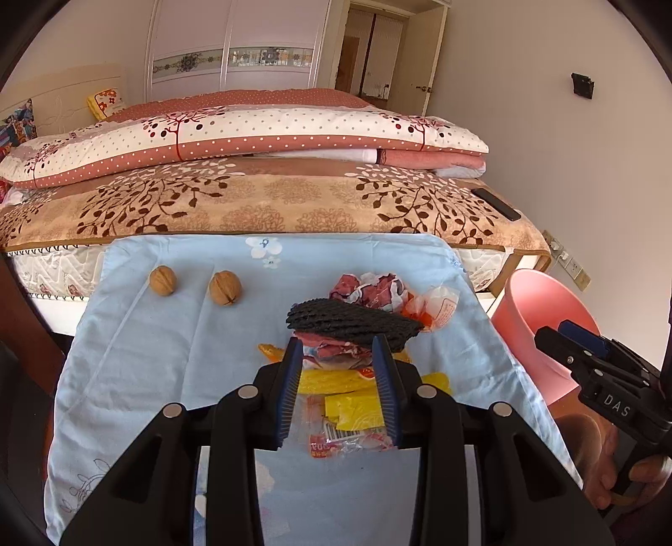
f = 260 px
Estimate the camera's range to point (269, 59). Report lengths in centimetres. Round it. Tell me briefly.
Roughly 170cm from the viewpoint.
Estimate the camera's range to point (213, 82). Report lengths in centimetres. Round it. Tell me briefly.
Roughly 173cm from the viewpoint.
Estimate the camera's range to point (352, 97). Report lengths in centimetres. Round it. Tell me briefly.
Roughly 128cm from the viewpoint.
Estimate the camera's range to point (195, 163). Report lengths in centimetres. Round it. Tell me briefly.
Roughly 51cm from the viewpoint.
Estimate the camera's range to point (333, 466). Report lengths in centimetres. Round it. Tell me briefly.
Roughly 16cm from the viewpoint.
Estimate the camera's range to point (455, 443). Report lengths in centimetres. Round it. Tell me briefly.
Roughly 5cm from the viewpoint.
